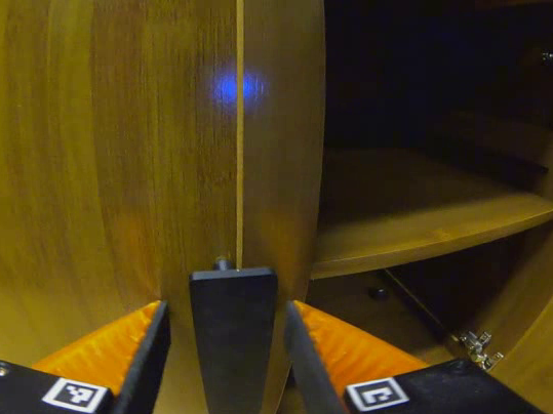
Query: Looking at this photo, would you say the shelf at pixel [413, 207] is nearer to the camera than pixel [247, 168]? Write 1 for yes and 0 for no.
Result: 0
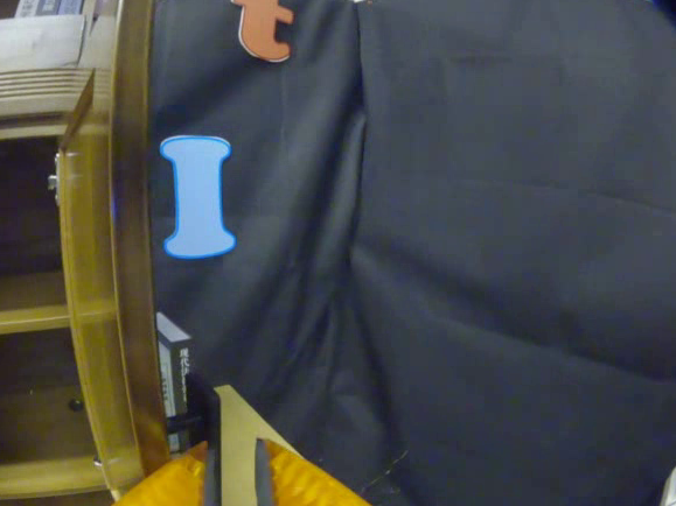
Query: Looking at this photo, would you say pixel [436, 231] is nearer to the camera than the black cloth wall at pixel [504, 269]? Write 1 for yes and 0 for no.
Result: 0
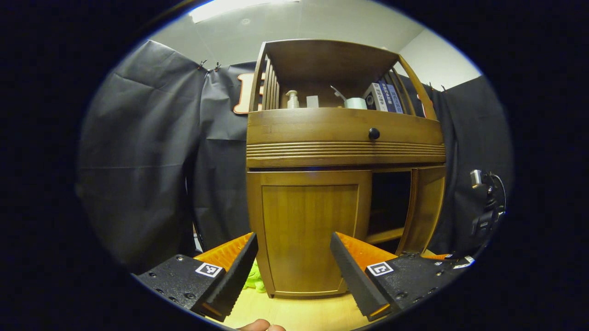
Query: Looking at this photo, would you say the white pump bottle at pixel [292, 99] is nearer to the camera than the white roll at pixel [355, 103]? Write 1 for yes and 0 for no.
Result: 0
